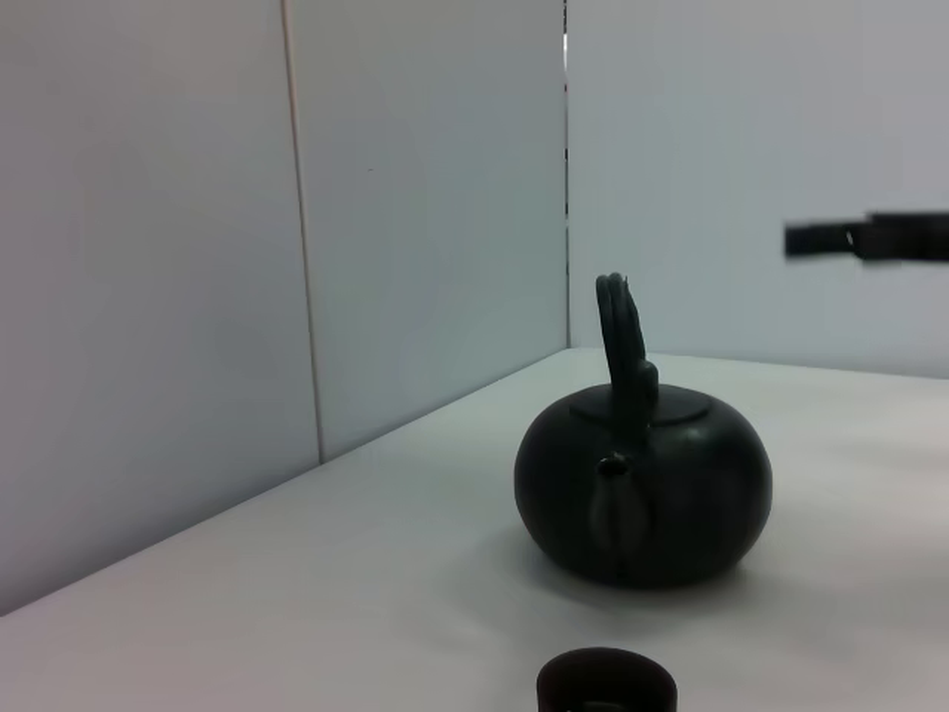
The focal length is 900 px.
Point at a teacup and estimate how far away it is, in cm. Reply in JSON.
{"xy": [605, 686], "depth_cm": 35.6}
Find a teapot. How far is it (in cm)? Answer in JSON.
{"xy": [642, 497], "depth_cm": 43.2}
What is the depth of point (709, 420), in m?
0.46
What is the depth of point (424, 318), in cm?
76.0
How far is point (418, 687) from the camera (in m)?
0.39
